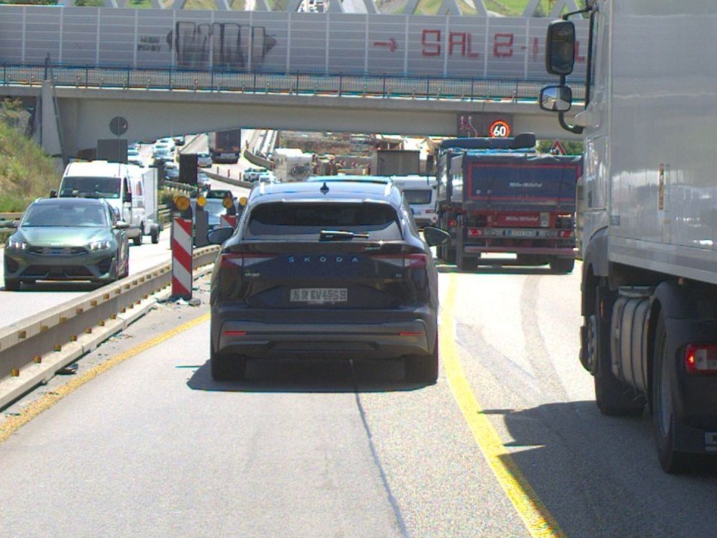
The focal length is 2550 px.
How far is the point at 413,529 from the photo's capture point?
11851mm

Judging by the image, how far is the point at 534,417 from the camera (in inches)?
696

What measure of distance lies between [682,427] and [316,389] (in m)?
6.39

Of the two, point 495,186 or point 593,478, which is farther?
point 495,186

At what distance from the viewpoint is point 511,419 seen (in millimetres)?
17518

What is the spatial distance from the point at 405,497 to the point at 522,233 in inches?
1585

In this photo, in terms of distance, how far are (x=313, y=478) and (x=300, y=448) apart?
1594 millimetres

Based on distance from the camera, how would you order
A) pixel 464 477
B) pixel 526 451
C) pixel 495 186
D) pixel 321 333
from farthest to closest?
pixel 495 186 → pixel 321 333 → pixel 526 451 → pixel 464 477

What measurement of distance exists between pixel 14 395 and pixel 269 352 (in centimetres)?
271

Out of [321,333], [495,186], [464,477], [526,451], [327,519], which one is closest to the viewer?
[327,519]

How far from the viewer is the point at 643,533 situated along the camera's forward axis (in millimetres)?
11598

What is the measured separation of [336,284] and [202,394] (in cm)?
134

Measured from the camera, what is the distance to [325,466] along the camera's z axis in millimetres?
14281

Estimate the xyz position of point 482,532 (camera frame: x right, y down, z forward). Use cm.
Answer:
(56, 118, 1155)

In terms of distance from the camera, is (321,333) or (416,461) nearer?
(416,461)

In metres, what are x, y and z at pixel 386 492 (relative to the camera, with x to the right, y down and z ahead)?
(0.15, 1.14, 13.06)

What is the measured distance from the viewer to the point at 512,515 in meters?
12.2

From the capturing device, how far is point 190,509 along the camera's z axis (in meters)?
12.5

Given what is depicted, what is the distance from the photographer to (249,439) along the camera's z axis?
15759mm

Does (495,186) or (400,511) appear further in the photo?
(495,186)

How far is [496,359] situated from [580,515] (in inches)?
457

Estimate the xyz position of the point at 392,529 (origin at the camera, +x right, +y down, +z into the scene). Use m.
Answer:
(0.16, 1.17, 11.54)

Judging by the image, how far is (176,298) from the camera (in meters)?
34.2
